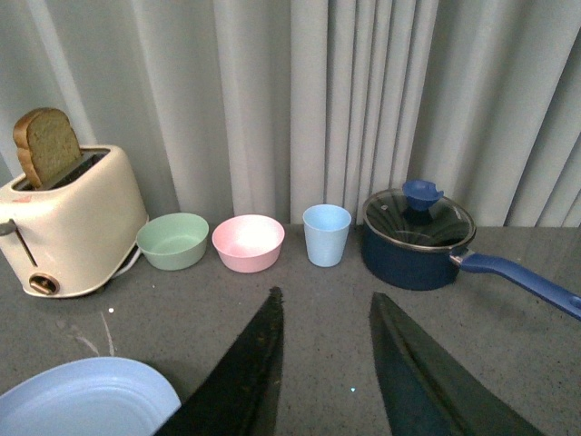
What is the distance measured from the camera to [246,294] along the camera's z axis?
533mm

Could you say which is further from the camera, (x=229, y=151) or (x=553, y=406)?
(x=229, y=151)

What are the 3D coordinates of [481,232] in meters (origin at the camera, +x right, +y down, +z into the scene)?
(0.354, 0.020, 0.666)

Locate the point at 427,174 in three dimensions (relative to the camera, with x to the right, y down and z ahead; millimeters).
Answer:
(244, -85, 646)

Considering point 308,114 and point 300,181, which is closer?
point 308,114

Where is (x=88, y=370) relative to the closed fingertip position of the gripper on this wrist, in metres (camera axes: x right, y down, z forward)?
(-0.230, 0.140, 0.293)

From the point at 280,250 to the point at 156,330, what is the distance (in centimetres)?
23.6

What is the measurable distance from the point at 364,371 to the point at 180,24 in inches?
20.71

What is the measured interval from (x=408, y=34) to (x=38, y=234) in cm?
54.6

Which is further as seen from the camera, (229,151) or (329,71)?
(229,151)

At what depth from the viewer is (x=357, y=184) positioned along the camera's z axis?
632 millimetres

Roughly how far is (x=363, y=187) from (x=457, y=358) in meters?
0.310

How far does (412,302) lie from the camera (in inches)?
20.35

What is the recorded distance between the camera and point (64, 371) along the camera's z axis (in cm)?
38.8

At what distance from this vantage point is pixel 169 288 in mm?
545

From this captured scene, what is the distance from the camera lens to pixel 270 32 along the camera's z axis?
518 mm

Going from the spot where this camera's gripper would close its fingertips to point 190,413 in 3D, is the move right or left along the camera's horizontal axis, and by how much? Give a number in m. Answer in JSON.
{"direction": "left", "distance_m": 0.024}

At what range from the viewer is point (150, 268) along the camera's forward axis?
58.2 centimetres

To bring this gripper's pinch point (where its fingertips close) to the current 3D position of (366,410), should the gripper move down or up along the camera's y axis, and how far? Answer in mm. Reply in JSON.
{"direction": "down", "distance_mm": 176}

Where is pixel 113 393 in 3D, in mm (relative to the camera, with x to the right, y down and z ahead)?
(-192, 185, 386)

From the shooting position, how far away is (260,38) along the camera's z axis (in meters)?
0.508

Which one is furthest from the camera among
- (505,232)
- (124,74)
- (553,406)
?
(505,232)

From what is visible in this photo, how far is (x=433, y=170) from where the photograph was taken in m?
0.635

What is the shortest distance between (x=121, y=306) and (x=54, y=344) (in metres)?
0.089

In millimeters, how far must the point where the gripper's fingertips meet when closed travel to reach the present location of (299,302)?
431

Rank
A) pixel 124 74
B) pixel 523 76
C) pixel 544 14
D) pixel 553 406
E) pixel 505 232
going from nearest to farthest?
pixel 553 406 < pixel 544 14 < pixel 523 76 < pixel 124 74 < pixel 505 232

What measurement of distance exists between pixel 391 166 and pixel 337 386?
14.64 inches
